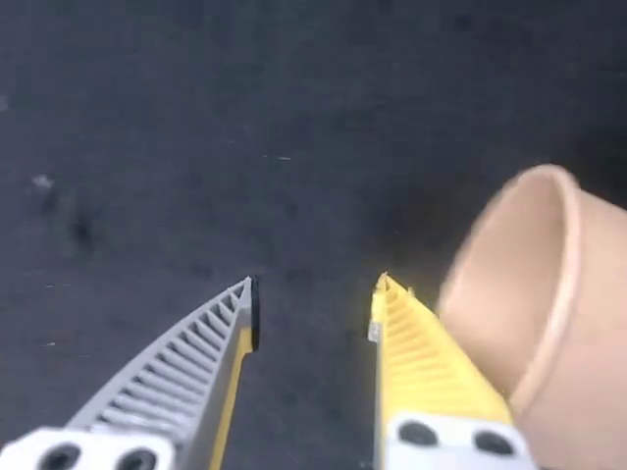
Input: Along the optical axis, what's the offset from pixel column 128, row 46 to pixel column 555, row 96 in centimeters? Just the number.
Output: -5.9
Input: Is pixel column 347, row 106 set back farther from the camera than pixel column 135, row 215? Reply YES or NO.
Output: NO
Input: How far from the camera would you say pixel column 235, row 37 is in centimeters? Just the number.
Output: 17.8
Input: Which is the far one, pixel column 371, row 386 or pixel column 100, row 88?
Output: pixel column 100, row 88
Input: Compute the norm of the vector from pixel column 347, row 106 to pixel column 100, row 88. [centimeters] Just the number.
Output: 12.2
